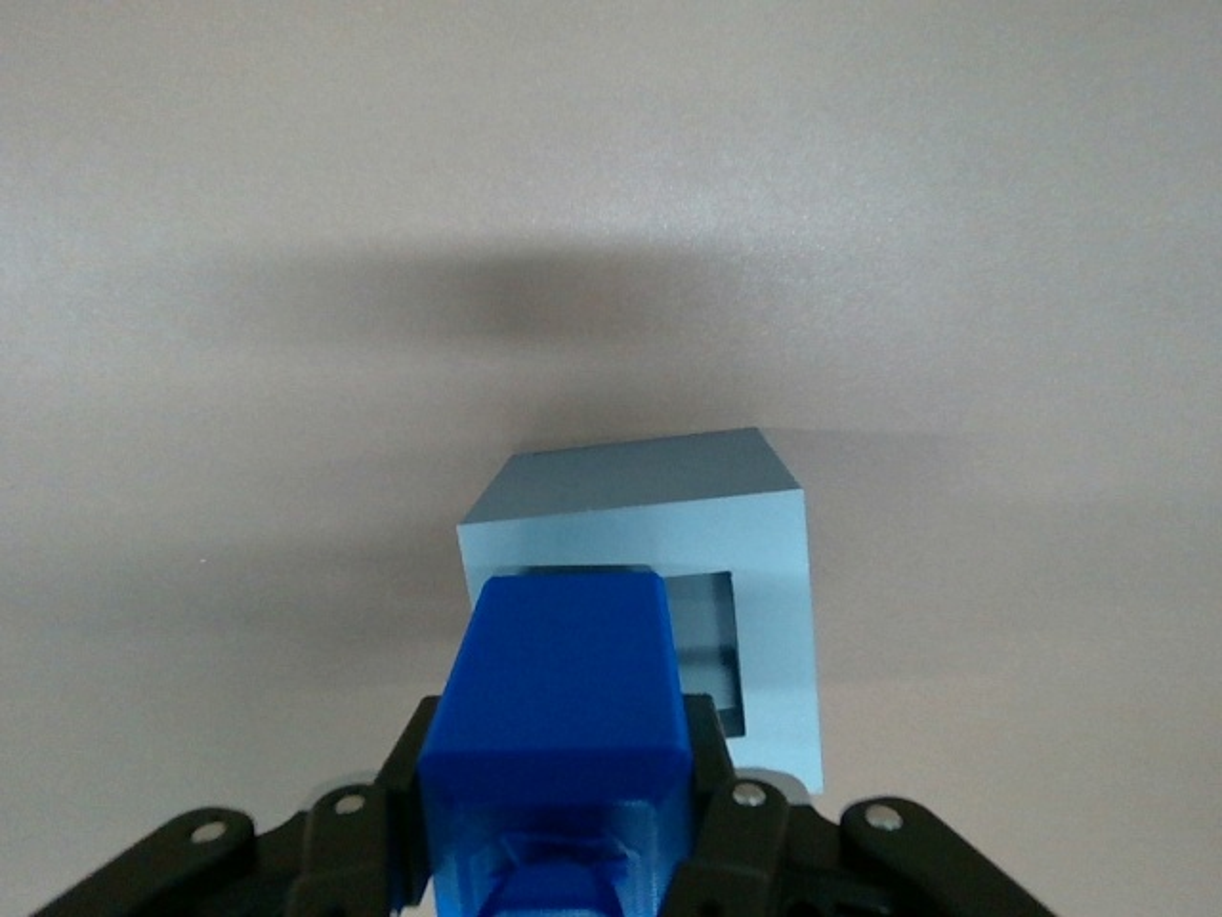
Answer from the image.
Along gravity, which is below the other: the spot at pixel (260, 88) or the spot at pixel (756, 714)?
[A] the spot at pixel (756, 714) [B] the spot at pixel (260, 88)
[B]
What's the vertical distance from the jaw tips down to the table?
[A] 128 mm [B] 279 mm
[A]
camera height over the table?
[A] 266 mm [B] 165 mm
[A]
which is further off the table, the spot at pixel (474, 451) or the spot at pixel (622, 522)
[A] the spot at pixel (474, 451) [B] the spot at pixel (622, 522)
[B]
